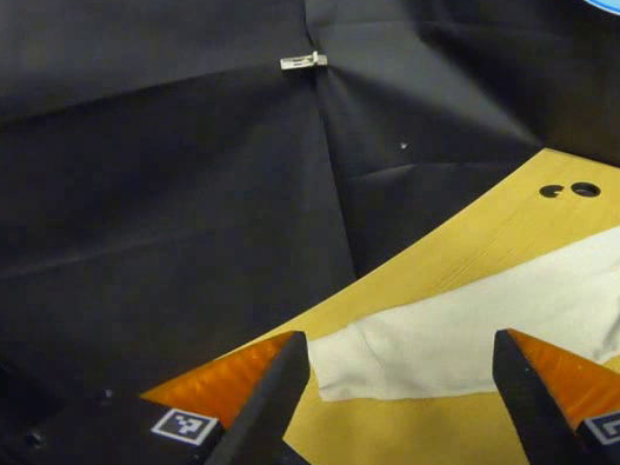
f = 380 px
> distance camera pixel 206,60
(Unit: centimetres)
59.0 cm
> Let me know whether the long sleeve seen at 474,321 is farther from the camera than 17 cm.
Yes
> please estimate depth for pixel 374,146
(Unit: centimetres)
75.0 cm
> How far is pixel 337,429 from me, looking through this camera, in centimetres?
30.5 cm
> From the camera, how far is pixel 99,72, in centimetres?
51.6 cm
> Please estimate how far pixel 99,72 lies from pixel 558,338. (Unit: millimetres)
771 mm
